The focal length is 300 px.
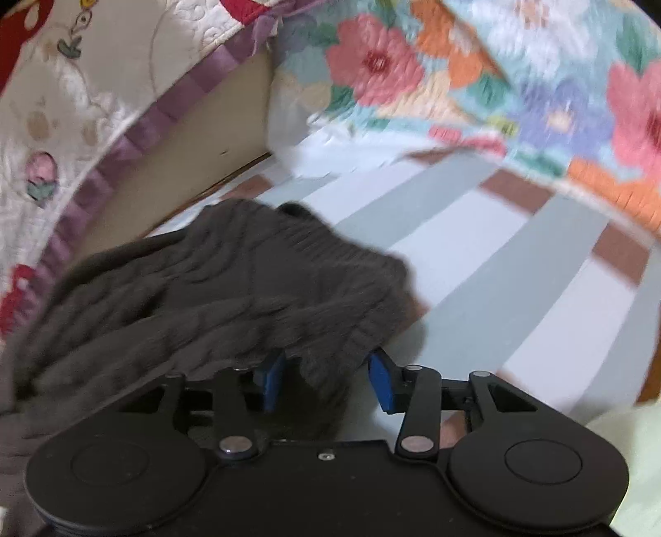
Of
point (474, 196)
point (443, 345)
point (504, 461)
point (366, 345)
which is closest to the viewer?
point (504, 461)

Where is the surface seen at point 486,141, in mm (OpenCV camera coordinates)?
(189, -176, 297)

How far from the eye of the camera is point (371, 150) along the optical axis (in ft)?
1.19

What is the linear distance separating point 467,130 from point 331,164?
7.23 inches

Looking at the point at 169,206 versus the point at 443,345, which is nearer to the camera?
the point at 443,345

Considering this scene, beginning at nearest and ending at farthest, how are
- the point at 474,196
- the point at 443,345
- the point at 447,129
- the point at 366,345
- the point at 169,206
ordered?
the point at 366,345 → the point at 443,345 → the point at 474,196 → the point at 447,129 → the point at 169,206

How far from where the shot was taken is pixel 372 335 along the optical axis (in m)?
0.14

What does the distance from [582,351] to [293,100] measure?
1.550 ft

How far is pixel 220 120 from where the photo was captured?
383 mm

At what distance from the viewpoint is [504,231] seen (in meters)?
0.22

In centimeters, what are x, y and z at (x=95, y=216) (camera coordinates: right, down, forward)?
(-35.4, -11.3, 36.7)

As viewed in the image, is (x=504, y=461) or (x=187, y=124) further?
(x=187, y=124)

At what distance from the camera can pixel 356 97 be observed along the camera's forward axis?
0.41 m

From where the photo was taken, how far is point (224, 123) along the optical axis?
391 millimetres

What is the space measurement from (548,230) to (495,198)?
61 millimetres

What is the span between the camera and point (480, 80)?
33.0 centimetres

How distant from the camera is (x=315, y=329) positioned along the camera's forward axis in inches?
5.79

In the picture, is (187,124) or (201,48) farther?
(187,124)

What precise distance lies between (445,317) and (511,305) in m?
0.05

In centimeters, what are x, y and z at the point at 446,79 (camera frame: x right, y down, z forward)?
(19.1, -33.2, 37.6)

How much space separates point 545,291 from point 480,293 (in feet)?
0.17

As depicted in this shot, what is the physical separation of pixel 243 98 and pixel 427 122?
0.27 meters

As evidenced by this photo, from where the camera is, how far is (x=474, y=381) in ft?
0.28
